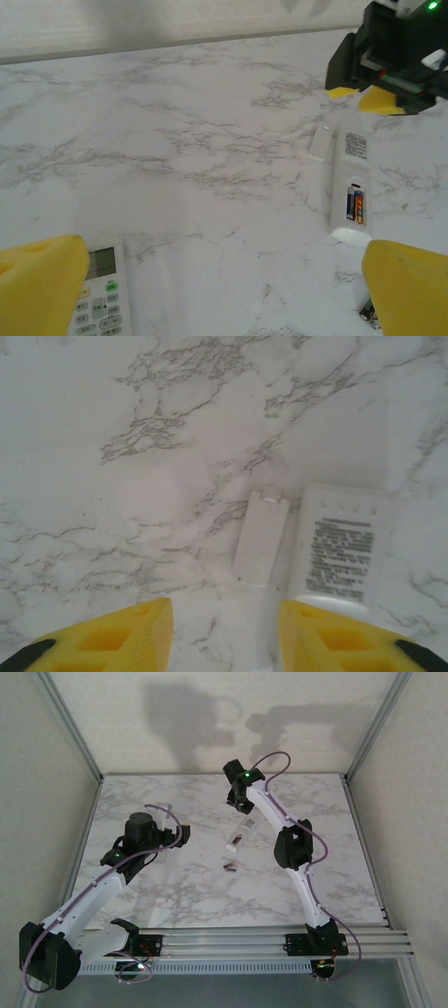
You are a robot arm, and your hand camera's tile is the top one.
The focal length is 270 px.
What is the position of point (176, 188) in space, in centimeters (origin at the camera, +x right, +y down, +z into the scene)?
(-5.9, 2.7, 34.3)

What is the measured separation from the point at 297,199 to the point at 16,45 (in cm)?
49.1

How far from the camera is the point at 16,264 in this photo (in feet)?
0.234

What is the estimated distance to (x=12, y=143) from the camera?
351mm

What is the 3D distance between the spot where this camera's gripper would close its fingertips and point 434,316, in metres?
0.058

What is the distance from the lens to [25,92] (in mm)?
399

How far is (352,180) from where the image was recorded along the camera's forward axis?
1.169 ft

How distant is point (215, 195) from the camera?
0.344 m

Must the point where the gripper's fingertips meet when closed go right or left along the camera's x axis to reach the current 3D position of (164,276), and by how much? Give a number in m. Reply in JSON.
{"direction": "left", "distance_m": 0.062}

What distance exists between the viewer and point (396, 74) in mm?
232

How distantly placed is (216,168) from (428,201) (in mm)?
297

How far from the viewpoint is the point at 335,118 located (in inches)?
17.38

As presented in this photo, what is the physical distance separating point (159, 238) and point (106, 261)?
59 millimetres

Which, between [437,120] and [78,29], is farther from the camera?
[437,120]

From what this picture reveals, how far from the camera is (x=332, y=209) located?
338mm

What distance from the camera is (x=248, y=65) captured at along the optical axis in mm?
489

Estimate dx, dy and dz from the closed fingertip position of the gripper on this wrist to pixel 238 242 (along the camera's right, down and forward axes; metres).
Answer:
(0.017, 0.057, 0.220)

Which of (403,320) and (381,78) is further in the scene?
(381,78)

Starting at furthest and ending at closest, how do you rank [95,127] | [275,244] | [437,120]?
[437,120] > [95,127] > [275,244]

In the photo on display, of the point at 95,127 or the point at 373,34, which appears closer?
the point at 373,34

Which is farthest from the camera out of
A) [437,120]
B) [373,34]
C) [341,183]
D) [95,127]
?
[437,120]

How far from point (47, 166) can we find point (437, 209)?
0.516 metres

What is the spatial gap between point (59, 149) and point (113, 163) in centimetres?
7.3

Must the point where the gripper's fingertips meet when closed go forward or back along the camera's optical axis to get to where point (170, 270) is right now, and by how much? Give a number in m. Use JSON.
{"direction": "forward", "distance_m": 0.196}

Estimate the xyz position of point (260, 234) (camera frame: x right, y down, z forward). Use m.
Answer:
(0.045, 0.080, 0.324)

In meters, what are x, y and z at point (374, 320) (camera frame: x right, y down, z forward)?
(0.156, 0.158, 0.279)
